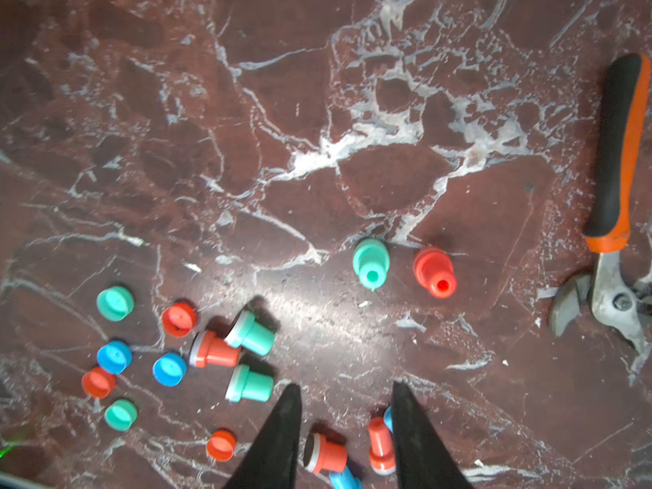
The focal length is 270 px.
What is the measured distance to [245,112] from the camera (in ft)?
0.647

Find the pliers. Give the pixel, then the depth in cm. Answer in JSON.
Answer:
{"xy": [613, 190], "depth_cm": 15.8}

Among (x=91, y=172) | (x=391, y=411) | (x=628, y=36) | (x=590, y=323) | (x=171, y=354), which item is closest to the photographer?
(x=391, y=411)

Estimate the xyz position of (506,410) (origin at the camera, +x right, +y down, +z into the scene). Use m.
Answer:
(0.156, 0.133, 0.228)

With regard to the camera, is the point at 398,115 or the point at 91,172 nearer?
the point at 398,115

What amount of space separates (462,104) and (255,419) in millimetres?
302

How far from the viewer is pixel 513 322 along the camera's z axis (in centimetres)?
20.7

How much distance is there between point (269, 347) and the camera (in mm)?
227

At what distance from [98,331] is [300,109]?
261 millimetres

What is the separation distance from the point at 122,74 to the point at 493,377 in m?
0.357

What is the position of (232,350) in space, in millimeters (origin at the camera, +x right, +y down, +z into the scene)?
(-76, 82, 235)

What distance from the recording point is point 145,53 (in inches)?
7.77

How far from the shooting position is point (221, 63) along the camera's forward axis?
0.627 feet

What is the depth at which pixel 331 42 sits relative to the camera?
0.177m

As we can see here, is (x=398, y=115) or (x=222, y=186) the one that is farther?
(x=222, y=186)

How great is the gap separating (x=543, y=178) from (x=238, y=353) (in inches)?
10.37

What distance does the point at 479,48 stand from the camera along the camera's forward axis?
0.541 ft

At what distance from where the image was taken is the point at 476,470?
0.248 metres
